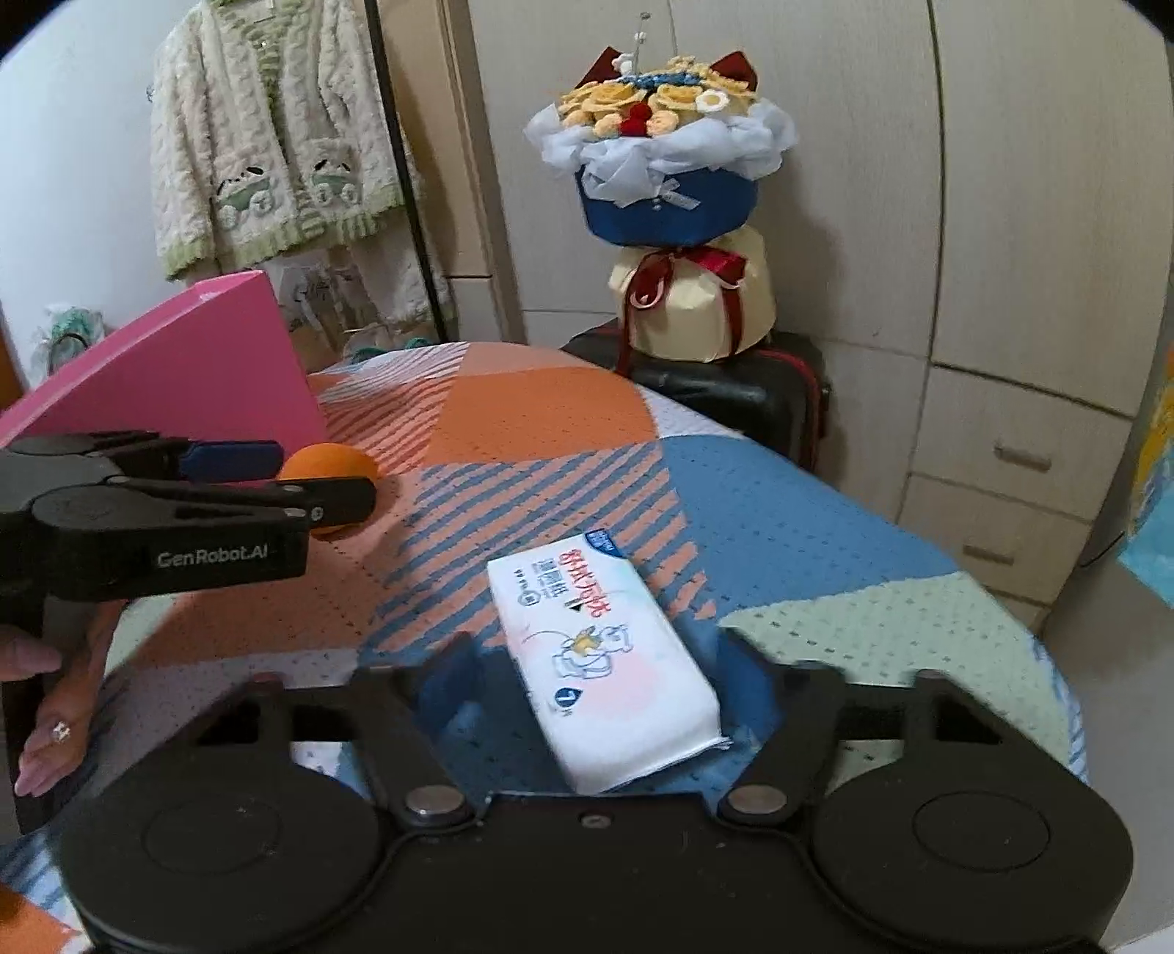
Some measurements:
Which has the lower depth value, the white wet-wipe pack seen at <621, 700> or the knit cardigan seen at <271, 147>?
the white wet-wipe pack

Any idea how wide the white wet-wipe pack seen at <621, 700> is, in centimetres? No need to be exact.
4 cm

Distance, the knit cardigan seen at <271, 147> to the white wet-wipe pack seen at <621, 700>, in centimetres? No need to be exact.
112 cm

